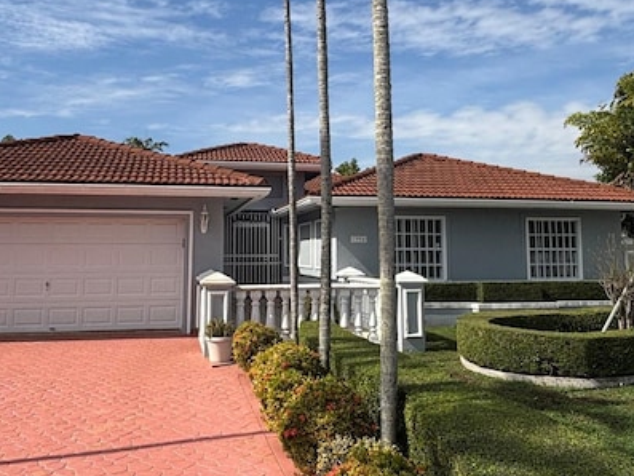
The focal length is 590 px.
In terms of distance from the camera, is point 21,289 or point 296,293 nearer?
point 296,293

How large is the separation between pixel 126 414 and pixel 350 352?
8.81 ft

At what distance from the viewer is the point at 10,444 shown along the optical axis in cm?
598

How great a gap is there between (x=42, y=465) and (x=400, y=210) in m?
11.4

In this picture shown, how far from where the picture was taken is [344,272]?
12.2 m

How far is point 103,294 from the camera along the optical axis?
1226 centimetres

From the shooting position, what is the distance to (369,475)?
388 cm

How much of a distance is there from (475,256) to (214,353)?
8.80 metres

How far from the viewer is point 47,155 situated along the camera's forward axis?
13025 millimetres

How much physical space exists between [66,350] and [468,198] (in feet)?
32.4

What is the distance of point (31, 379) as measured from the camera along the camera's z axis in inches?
333

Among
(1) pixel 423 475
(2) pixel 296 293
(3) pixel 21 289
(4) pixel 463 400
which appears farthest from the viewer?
(3) pixel 21 289

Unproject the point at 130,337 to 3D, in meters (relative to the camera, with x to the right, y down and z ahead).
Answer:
(-3.63, 1.91, 11.66)

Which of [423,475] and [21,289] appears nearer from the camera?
[423,475]

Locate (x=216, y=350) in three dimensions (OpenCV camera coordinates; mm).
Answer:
(-1565, 1723, 9356)

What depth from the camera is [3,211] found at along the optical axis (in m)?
11.7

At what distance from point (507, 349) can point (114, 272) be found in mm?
7750

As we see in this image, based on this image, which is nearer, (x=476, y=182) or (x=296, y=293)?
(x=296, y=293)

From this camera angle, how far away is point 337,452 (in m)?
4.70

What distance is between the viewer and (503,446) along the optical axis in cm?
393

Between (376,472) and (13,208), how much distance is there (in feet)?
33.8

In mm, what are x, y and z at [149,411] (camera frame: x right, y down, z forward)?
(-1959, 2001, 7080)

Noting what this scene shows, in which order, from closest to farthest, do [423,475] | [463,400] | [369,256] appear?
[423,475], [463,400], [369,256]
